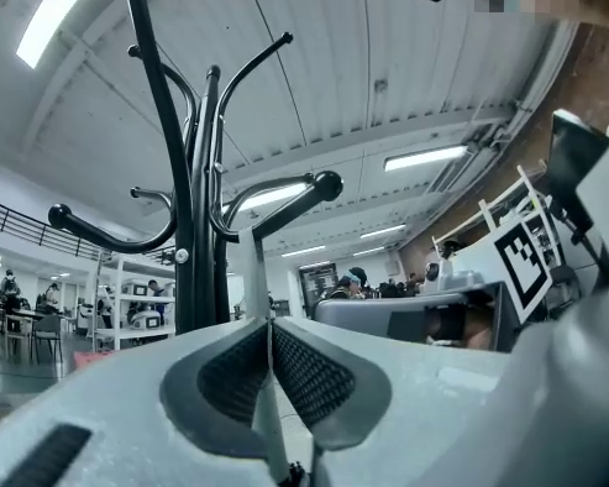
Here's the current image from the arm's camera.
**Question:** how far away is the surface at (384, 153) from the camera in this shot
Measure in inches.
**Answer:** 92.4 inches

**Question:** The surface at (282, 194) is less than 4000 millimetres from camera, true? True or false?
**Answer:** true

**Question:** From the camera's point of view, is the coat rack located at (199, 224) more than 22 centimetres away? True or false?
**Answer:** false

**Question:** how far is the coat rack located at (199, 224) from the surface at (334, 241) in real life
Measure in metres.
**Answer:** 4.001 metres

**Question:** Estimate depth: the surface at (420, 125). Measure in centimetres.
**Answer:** 181.8 centimetres

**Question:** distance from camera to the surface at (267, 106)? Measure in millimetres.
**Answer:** 1395 millimetres

